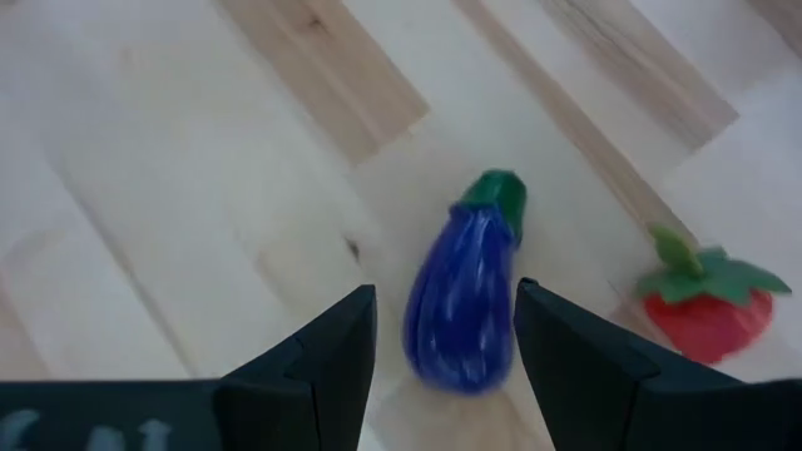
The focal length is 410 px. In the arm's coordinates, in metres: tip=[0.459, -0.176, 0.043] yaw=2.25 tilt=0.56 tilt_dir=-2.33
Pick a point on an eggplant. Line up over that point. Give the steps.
Eggplant: pixel (464, 301)
Where the gripper would land: (442, 301)
Offset right in the picture ~ 0.006 m
Offset up in the picture ~ 0.000 m
Picture right, in the arm's axes = (cos(yaw), sin(yaw)) = (cos(2.25), sin(2.25)) = (-0.628, 0.778)
Picture up, in the arm's axes = (-sin(yaw), cos(yaw)) = (-0.778, -0.628)
Move = offset right * picture right + offset up * picture up = 0.006 * (-0.628, 0.778) + 0.000 * (-0.778, -0.628) = (-0.004, 0.005) m
Target = tip + move = (0.459, -0.176) + (-0.004, 0.005) = (0.455, -0.171) m
Distance to move = sqrt((-0.004)**2 + 0.005**2) = 0.006 m
Already lined up (within 0.02 m)? 0.006 < 0.02, so yes
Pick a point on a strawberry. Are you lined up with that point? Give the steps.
Strawberry: pixel (702, 313)
Where the gripper would land: (442, 301)
Offset right in the picture ~ 0.077 m
Offset up in the picture ~ -0.004 m
Picture right, in the arm's axes = (cos(yaw), sin(yaw)) = (cos(2.25), sin(2.25)) = (-0.628, 0.778)
Picture up, in the arm's axes = (-sin(yaw), cos(yaw)) = (-0.778, -0.628)
Move = offset right * picture right + offset up * picture up = 0.077 * (-0.628, 0.778) + (-0.004) * (-0.778, -0.628) = (-0.045, 0.062) m
Target = tip + move = (0.459, -0.176) + (-0.045, 0.062) = (0.414, -0.114) m
Distance to move = sqrt((-0.045)**2 + 0.062**2) = 0.077 m
Lined up (within 0.02 m)? 0.077 >= 0.02, so no
